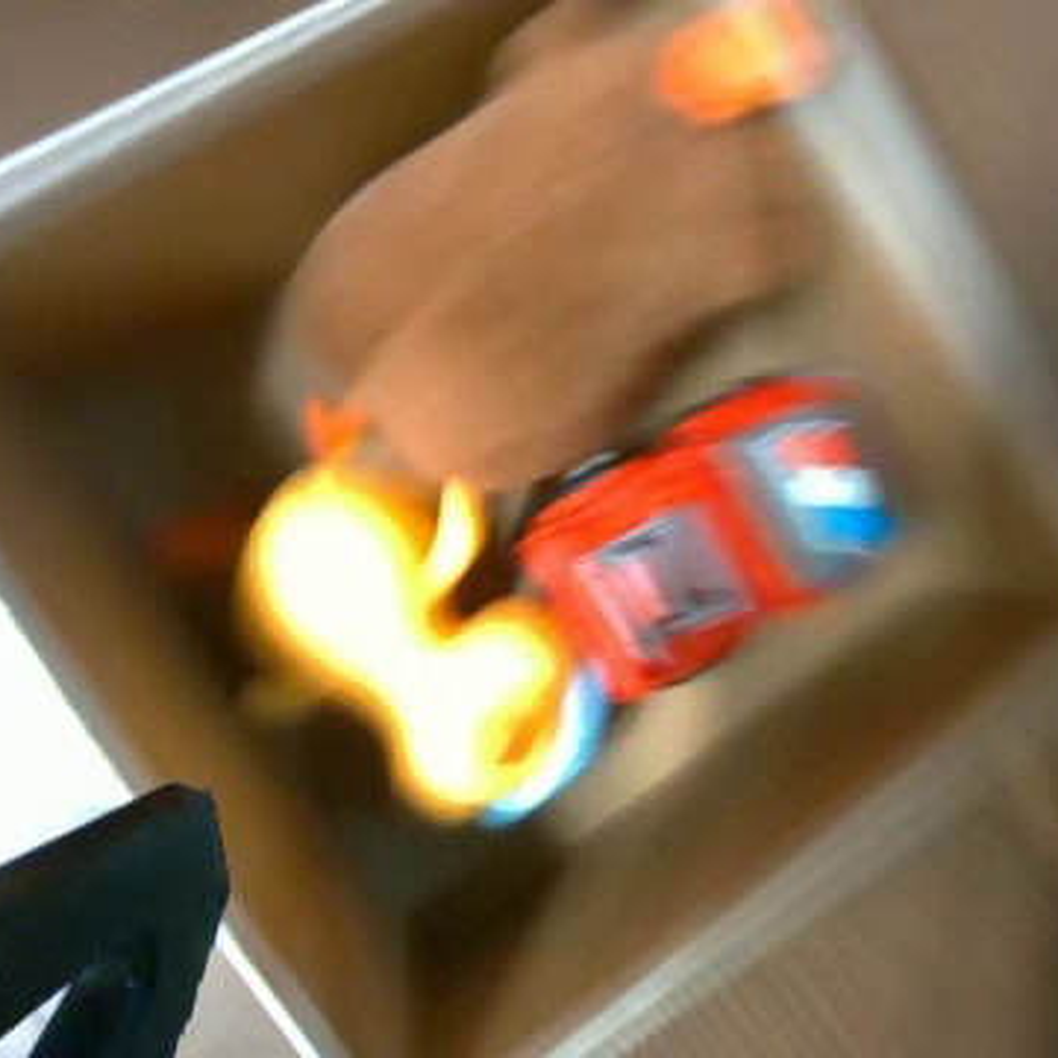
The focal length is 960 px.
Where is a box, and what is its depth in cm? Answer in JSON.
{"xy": [22, 333], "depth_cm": 20.3}
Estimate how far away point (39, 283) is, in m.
0.189
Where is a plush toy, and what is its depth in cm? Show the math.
Position in the image: (518, 274)
Edges: (484, 103), (693, 338)
Apparent size = √((693 − 484)² + (338 − 103)²) = 314 px
Real size ≈ 6.6 cm
Distance from the camera = focal length × real size / apparent size = 960 × 6.6 / 314 = 20.2 cm
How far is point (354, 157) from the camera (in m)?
0.217
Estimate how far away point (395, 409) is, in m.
0.193
